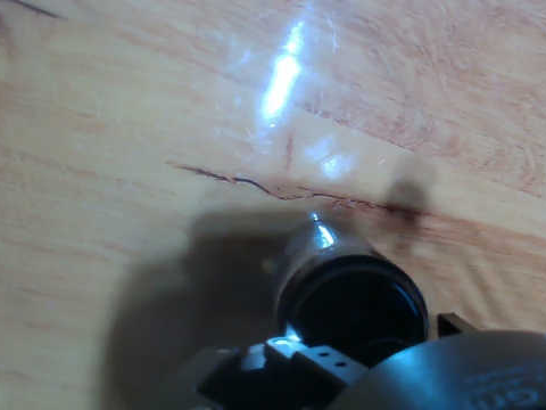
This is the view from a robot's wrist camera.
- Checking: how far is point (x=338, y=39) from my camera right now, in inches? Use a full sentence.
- The z-distance from the camera to point (x=338, y=39) is 12.1 in.
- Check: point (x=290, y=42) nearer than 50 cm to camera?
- Yes
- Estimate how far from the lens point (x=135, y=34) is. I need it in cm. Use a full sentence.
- Looking through the camera, point (x=135, y=34) is about 30.4 cm away.
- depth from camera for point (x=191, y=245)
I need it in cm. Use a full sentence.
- Point (x=191, y=245) has a depth from the camera of 32.0 cm.
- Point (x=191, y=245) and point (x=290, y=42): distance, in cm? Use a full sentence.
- Taking depth into account, point (x=191, y=245) and point (x=290, y=42) are 13.7 cm apart.
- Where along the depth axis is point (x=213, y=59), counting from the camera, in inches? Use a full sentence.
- Relative to the camera, point (x=213, y=59) sits at a depth of 12.1 in.
